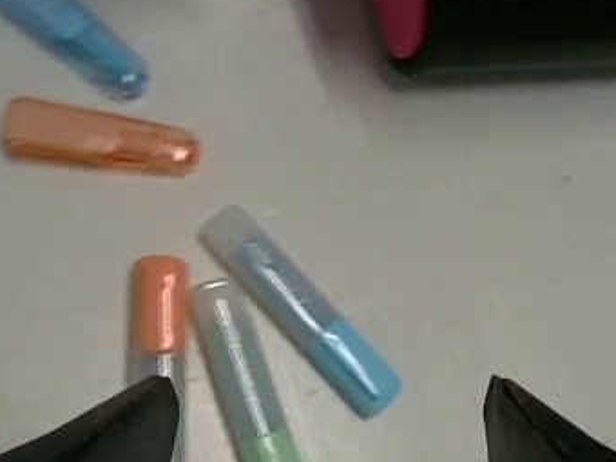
Q: how far away is pixel (165, 202) from the camera in this shot
A: 343 mm
Q: how far away is pixel (225, 29) from the camera in this shot
A: 393 mm
Q: how far away is pixel (140, 173) from the camera in this shot
A: 346 mm
Q: how far away is pixel (589, 330) from the camera in this shot
A: 373 mm
